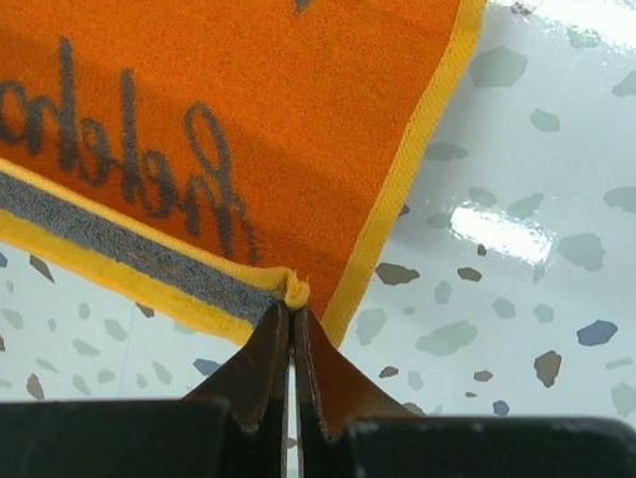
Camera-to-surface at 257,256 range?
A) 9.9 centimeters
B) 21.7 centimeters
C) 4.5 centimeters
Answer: B) 21.7 centimeters
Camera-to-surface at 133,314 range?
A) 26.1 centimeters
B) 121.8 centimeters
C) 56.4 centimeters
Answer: A) 26.1 centimeters
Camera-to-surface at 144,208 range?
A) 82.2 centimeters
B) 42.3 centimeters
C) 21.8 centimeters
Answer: C) 21.8 centimeters
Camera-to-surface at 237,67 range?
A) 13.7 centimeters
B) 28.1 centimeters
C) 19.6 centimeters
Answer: C) 19.6 centimeters
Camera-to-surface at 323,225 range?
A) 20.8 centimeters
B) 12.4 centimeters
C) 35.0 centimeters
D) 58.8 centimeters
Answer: A) 20.8 centimeters
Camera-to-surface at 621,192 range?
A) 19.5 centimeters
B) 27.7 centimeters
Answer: A) 19.5 centimeters
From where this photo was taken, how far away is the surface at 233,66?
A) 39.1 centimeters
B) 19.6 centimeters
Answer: B) 19.6 centimeters
